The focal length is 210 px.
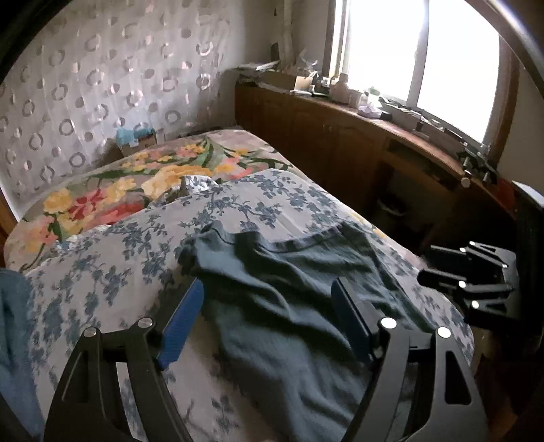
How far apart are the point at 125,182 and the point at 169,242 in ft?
2.507

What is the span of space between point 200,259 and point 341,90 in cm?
167.7

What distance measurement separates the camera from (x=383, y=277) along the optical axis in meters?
0.219

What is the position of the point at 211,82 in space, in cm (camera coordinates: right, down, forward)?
(-50.7, -134.0, 151.2)

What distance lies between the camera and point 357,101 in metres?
1.222

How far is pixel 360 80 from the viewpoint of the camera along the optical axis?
1318 millimetres

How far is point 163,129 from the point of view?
1524 millimetres

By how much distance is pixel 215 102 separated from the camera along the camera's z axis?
5.472 feet

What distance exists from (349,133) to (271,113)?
28.34 inches

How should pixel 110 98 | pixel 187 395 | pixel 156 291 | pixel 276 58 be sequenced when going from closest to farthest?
pixel 187 395
pixel 156 291
pixel 110 98
pixel 276 58

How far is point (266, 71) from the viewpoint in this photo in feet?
4.730

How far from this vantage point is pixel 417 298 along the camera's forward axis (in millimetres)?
210

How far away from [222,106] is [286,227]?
194.4 cm

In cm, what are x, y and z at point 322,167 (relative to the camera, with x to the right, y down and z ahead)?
(40.4, -46.9, 146.1)

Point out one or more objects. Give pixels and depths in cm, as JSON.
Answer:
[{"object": "blue-flowered bedcover", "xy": [112, 257], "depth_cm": 21.8}, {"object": "colourful floral blanket", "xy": [112, 189], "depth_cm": 72.8}]

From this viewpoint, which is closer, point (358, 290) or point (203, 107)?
point (358, 290)

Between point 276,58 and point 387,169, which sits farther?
point 276,58

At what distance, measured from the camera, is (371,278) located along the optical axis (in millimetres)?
214
